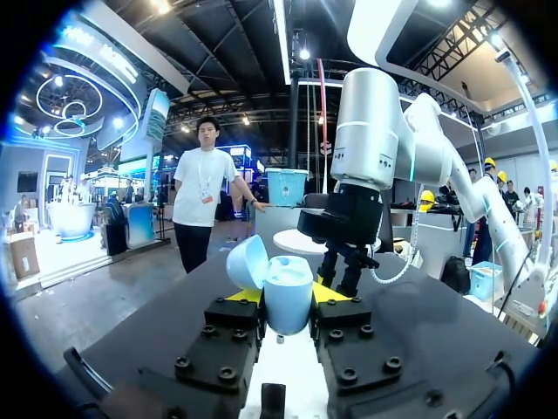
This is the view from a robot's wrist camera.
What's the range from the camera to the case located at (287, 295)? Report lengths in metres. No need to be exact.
Depth: 0.08m.
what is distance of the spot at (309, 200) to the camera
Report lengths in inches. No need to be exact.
Maybe 55in.
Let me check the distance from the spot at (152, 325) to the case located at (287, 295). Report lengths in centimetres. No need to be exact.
Roughly 27cm.
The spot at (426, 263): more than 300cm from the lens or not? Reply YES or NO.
NO
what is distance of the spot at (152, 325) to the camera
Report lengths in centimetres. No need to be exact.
Looks like 19cm.
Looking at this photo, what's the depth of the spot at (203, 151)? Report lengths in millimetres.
About 1287mm from the camera.
